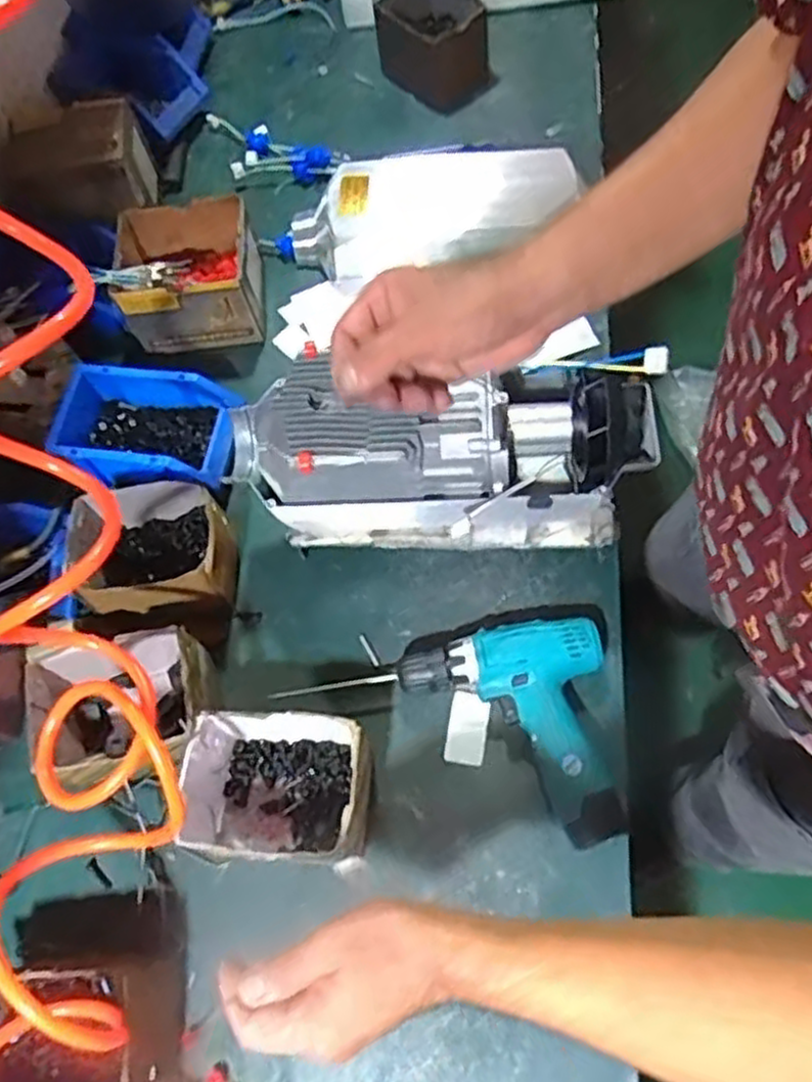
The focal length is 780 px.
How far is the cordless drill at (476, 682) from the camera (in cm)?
69.0
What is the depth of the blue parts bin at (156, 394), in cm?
84.3
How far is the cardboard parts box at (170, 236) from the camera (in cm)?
92.5
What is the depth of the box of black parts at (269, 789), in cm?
66.8
